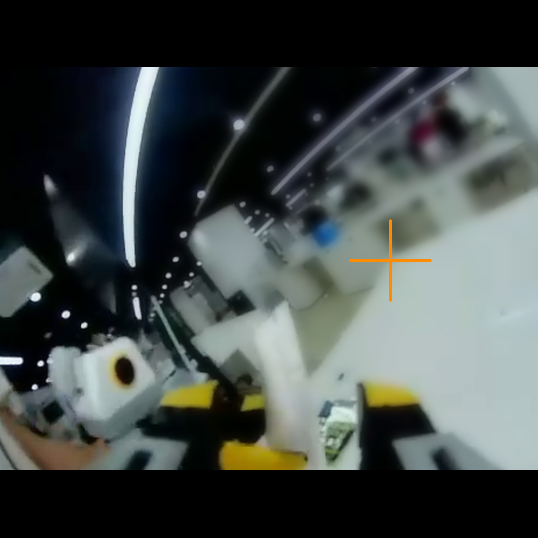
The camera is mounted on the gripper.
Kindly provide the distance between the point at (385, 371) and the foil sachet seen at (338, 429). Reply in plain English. The direct distance between the point at (385, 371) and the foil sachet seen at (338, 429) works out to 0.15 meters.
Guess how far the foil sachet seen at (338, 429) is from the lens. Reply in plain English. The foil sachet seen at (338, 429) sits 0.36 meters from the camera.
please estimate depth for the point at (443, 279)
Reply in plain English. The point at (443, 279) appears at a camera distance of 0.54 meters.
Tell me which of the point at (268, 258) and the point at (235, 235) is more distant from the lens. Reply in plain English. Of the point at (268, 258) and the point at (235, 235), the one with the larger depth is the point at (235, 235).
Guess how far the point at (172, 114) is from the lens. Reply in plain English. The distance from the camera to the point at (172, 114) is 2.19 meters.
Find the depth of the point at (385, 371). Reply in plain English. Relative to the camera, the point at (385, 371) sits at a depth of 0.42 meters.
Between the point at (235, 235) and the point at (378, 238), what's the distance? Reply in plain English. In the real scene, the point at (235, 235) and the point at (378, 238) are separated by 3.12 meters, point to point.
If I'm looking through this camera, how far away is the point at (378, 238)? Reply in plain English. The point at (378, 238) is at a depth of 2.55 meters.
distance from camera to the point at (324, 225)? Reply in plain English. Seen from the camera, the point at (324, 225) lies at a depth of 3.02 meters.
